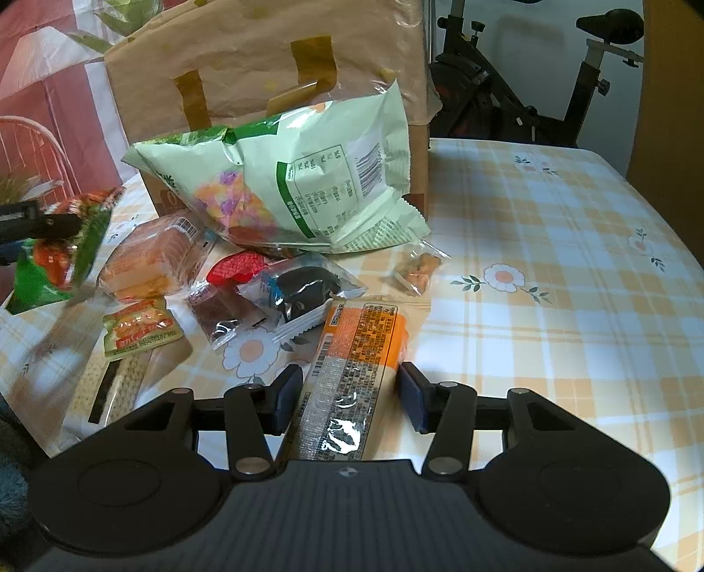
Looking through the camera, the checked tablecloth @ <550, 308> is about 0.18 meters away.
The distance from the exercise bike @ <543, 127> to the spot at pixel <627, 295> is 1.00 meters.
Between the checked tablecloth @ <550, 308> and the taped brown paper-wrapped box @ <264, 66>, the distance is 0.25 meters.
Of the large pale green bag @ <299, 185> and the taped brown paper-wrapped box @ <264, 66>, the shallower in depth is the large pale green bag.
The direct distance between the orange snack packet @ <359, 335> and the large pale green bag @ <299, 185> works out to 0.08 meters.
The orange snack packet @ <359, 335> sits 0.14 meters from the camera.
